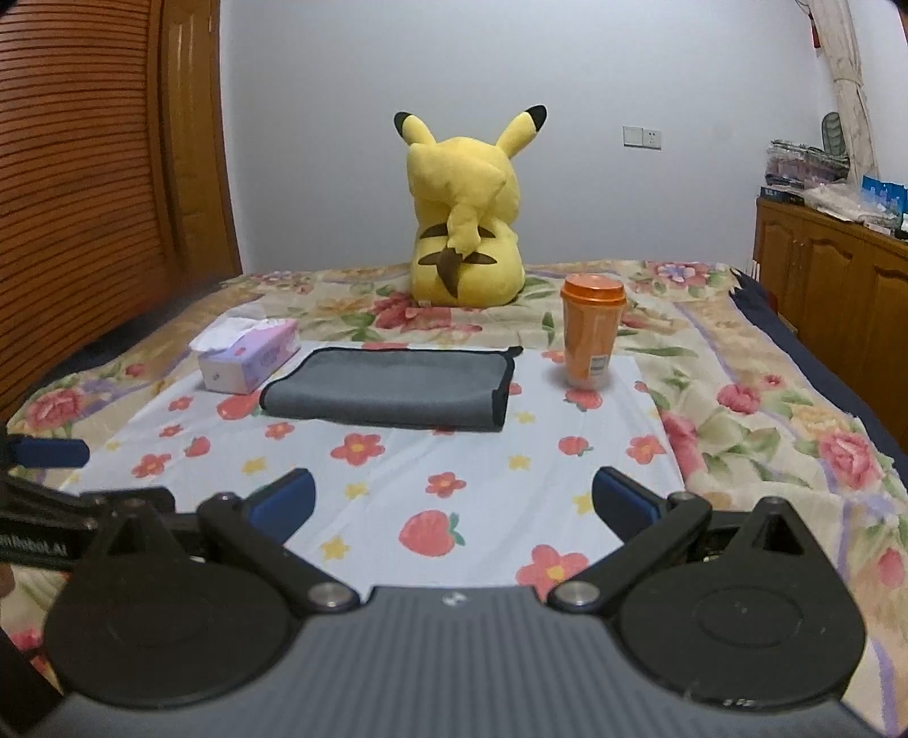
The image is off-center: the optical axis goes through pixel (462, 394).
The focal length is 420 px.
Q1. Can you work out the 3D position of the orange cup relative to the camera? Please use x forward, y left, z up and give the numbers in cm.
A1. [45.7, -15.6, 8.2]

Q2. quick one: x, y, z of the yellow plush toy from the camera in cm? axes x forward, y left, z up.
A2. [72.9, -1.4, 33.7]

